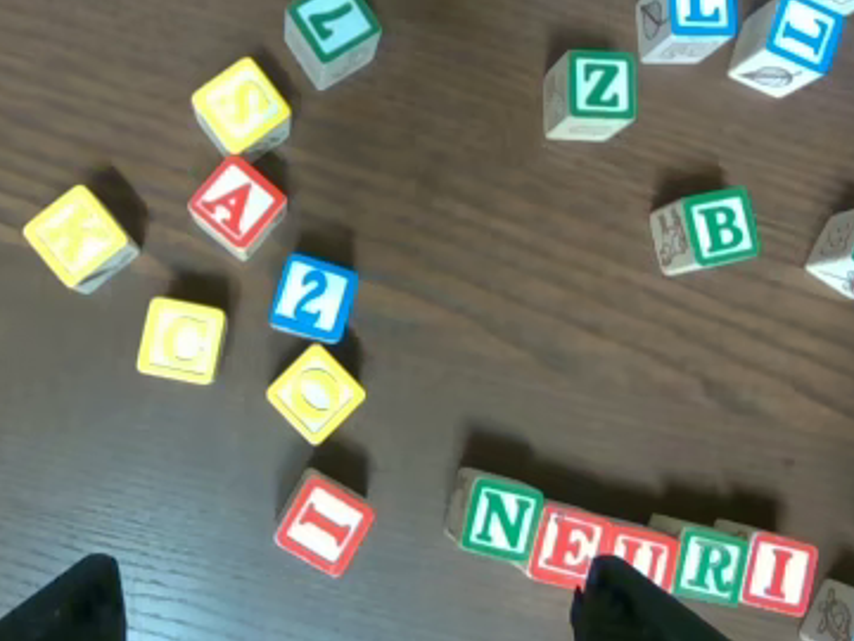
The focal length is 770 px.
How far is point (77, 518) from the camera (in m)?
0.33
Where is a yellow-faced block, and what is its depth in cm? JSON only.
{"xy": [316, 395], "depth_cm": 30.7}
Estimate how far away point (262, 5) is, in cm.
34.4
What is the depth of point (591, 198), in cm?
35.3
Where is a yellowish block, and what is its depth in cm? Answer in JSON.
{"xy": [240, 110], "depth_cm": 31.1}
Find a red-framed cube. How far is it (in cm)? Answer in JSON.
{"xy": [326, 521], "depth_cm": 30.4}
